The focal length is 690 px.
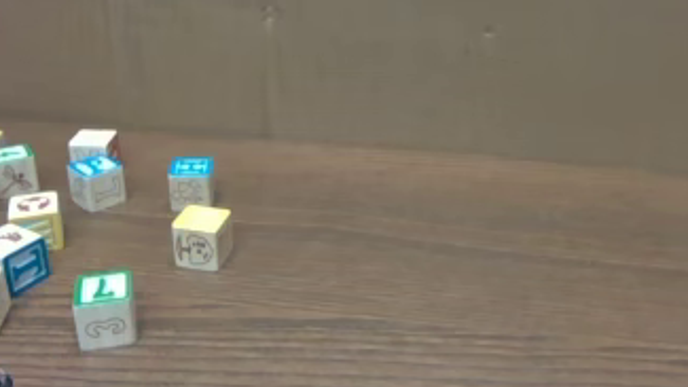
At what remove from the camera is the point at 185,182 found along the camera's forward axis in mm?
513

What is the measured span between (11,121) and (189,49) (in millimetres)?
201

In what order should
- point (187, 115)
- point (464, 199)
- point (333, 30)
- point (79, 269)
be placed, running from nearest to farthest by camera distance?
point (79, 269), point (464, 199), point (333, 30), point (187, 115)

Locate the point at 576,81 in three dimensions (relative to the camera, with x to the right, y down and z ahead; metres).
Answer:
(0.203, -0.098, 0.583)

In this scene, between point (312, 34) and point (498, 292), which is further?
point (312, 34)

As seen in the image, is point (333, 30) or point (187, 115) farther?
point (187, 115)

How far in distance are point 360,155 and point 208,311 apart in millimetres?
247

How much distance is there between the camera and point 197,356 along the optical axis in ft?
1.262

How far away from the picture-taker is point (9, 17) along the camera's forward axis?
0.643m

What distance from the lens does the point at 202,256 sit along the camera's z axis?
454 millimetres

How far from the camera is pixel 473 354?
387 mm

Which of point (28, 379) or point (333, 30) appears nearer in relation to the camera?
point (28, 379)

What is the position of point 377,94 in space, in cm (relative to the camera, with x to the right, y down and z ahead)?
(3.1, -9.0, 61.8)

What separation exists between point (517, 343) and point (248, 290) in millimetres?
167

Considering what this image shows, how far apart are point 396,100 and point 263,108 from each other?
0.411 feet

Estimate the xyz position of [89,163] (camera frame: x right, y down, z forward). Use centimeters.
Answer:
(-18.8, -2.3, 52.0)

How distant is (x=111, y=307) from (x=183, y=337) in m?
0.044

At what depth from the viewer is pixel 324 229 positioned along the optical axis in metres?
0.506

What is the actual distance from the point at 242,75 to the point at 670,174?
39.9 cm

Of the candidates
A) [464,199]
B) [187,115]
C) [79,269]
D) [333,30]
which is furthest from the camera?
[187,115]

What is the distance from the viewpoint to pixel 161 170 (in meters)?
0.589

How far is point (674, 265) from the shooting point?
1.537 ft

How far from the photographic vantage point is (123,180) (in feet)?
1.874
